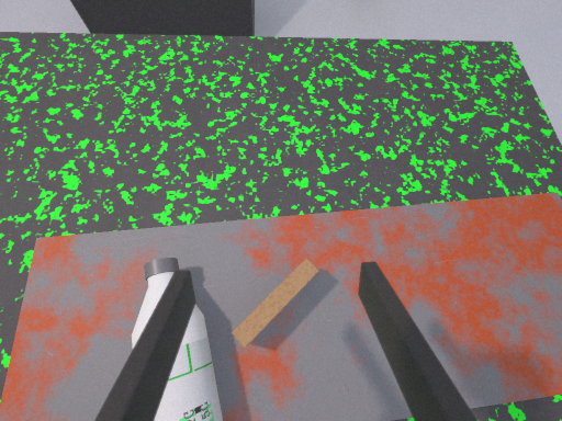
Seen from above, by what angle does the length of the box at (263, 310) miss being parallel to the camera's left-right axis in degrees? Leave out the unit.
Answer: 44
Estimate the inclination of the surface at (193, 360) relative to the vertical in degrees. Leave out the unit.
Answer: 44
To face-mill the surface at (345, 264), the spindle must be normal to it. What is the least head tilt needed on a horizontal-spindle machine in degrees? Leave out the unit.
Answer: 90
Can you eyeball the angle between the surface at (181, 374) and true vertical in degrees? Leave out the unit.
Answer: 65
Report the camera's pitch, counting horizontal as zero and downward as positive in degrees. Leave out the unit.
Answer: 69
